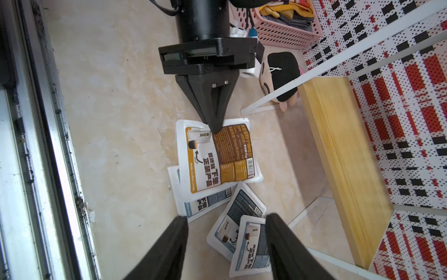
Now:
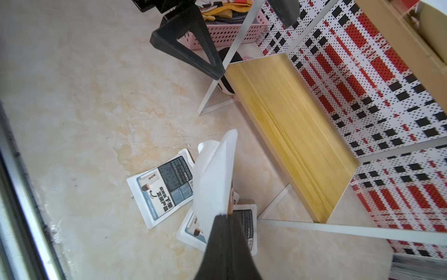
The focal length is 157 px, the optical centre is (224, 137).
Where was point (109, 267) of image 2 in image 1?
[139, 258]
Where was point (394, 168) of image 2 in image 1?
[408, 216]
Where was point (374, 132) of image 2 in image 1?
[399, 176]
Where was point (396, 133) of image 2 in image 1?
[423, 184]
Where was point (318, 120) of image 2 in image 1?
[368, 157]
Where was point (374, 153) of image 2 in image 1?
[392, 196]
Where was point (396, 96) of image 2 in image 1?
[436, 149]
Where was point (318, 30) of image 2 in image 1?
[374, 59]
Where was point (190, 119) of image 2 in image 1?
[232, 116]
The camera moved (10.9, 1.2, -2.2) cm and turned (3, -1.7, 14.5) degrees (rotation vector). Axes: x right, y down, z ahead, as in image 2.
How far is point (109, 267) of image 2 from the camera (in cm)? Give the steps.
Match in image 1: (139, 258)
Lens distortion: small, but non-square pixels can throw off triangulation
Depth by eye ≈ 24.4 cm
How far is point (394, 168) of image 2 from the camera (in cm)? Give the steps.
Match in image 1: (408, 216)
Lens distortion: small, but non-square pixels can throw off triangulation
Depth by eye ≈ 48.8 cm
